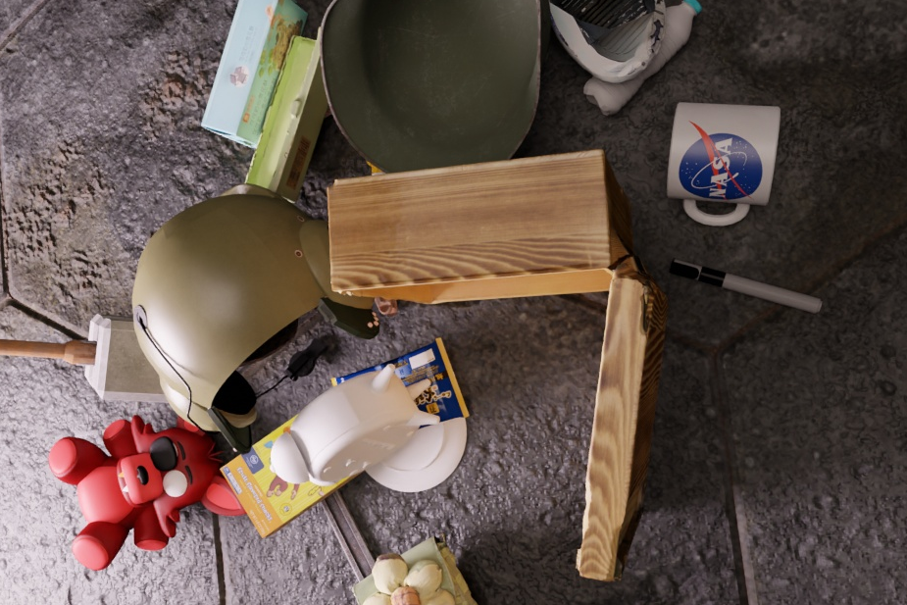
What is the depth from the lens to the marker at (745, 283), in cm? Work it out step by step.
Edge pixels: (670, 265), (822, 307)
Actual span parallel to the image plane ≈ 15.3 cm
Span in pixels = √((822 - 670)² + (307 - 265)²) = 158 px
Focal length ≈ 900 px
Depth = focal length · actual span / span in pixels = 900 · 15.3 / 158 = 87.2 cm
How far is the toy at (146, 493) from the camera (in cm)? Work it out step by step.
Edge pixels: (72, 554), (237, 499)
Actual span parallel to the image plane ≈ 20.0 cm
Span in pixels = √((237 - 72)² + (554 - 499)²) = 174 px
Depth = focal length · actual span / span in pixels = 900 · 20.0 / 174 = 103.4 cm
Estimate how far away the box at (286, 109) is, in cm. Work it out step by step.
Edge pixels: (317, 41), (267, 190)
Actual span parallel to the image plane ≈ 17.5 cm
Span in pixels = √((317 - 267)² + (190 - 41)²) = 157 px
Depth = focal length · actual span / span in pixels = 900 · 17.5 / 157 = 100.3 cm
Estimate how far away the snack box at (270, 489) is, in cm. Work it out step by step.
Edge pixels: (261, 537), (352, 475)
Actual span parallel to the image plane ≈ 12.2 cm
Span in pixels = √((352 - 261)² + (537 - 475)²) = 110 px
Depth = focal length · actual span / span in pixels = 900 · 12.2 / 110 = 99.8 cm
